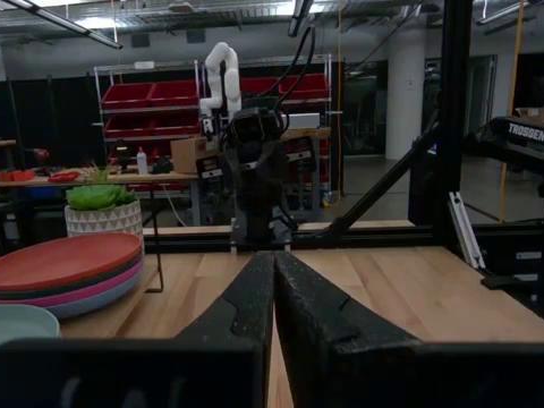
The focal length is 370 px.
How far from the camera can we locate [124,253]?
45.9 centimetres

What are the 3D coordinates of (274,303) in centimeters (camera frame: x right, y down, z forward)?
(0.1, 2.6, 9.7)

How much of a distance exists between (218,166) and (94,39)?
5.08 metres

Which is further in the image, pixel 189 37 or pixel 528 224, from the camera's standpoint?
pixel 189 37

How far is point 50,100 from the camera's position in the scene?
170.80 inches

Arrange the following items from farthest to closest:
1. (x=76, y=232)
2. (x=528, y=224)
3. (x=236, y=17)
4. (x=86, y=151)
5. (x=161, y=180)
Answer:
(x=236, y=17) → (x=86, y=151) → (x=161, y=180) → (x=528, y=224) → (x=76, y=232)

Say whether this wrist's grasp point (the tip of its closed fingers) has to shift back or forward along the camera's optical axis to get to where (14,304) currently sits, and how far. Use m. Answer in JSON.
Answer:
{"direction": "forward", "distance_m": 0.261}

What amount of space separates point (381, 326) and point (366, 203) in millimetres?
723

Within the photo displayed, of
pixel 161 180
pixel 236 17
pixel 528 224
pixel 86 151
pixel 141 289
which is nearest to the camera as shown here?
pixel 141 289

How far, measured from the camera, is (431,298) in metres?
0.56

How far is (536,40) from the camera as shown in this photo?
5054mm

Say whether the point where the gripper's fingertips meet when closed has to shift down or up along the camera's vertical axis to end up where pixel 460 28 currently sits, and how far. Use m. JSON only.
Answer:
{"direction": "up", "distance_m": 0.337}

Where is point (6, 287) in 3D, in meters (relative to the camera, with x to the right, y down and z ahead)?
(-0.286, 0.090, 0.371)

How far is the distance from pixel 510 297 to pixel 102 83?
5.08 m

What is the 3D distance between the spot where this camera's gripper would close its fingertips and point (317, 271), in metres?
0.57

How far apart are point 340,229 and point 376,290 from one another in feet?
0.71

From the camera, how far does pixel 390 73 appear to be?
5.13 m

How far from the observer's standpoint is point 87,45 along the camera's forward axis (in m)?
4.81

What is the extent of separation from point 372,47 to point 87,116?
385.8cm

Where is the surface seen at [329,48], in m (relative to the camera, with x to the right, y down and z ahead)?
(0.767, -2.117, 5.073)

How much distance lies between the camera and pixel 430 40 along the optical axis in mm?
5212

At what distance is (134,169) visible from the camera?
3093 millimetres

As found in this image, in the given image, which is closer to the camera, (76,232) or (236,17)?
(76,232)

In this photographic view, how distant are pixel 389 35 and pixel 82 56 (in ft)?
13.60

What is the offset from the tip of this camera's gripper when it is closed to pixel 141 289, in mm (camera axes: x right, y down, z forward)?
(-187, 101, 394)

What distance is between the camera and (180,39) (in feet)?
16.22

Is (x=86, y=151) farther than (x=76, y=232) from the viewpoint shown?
Yes
